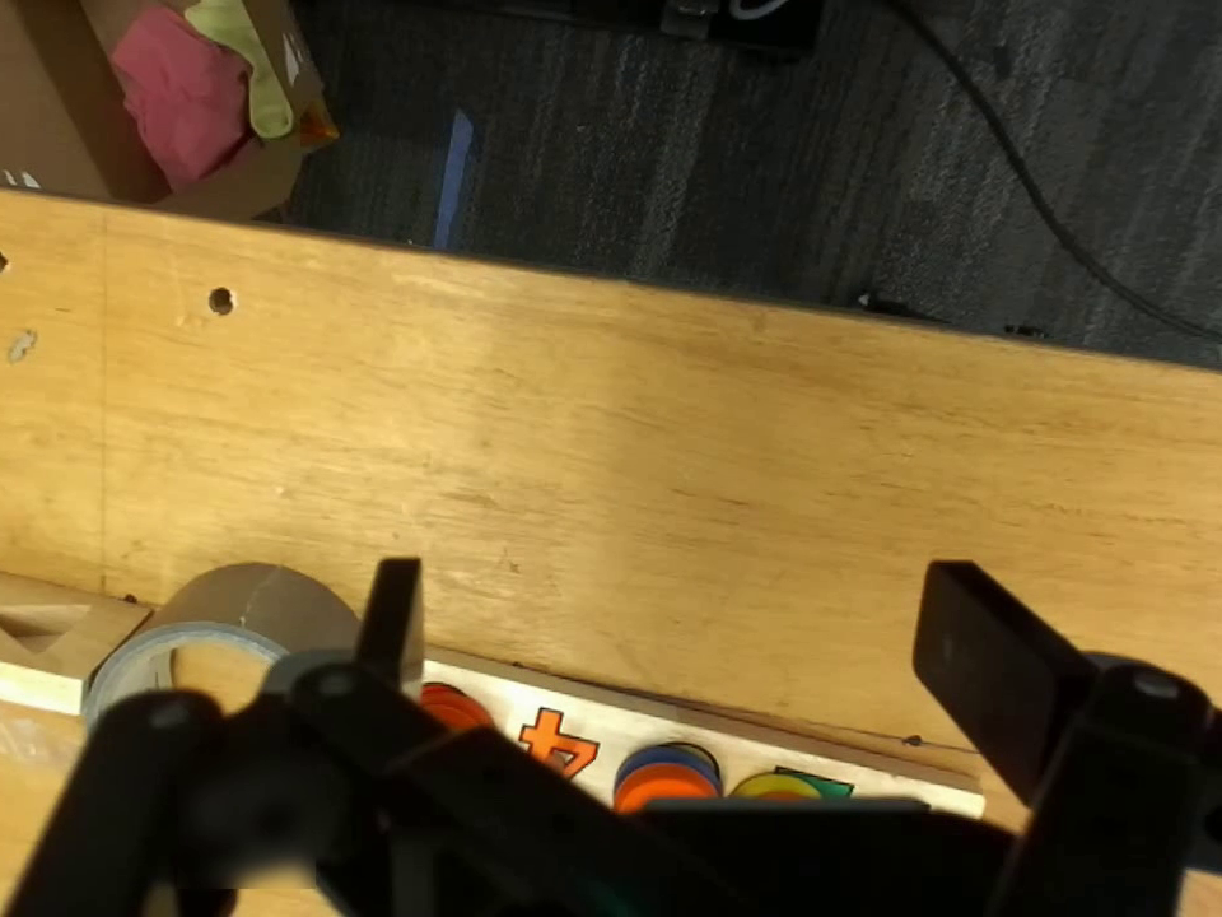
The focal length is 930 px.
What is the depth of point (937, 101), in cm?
108.6
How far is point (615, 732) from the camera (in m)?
0.33
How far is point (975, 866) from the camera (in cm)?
8.8
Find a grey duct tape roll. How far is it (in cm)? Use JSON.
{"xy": [259, 609], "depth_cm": 30.8}
